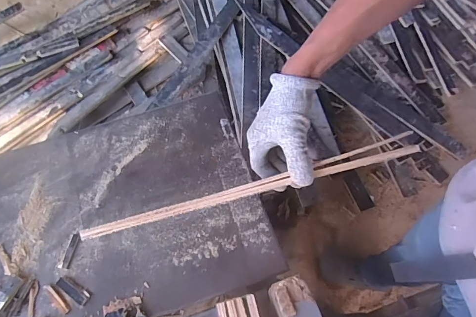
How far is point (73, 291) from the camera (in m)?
0.601
